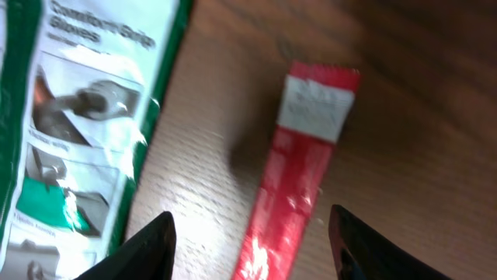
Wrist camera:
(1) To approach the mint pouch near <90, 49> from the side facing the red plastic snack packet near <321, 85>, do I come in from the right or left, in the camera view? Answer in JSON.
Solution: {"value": "right"}
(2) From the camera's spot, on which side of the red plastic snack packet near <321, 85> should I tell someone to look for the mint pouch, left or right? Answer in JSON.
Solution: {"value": "left"}
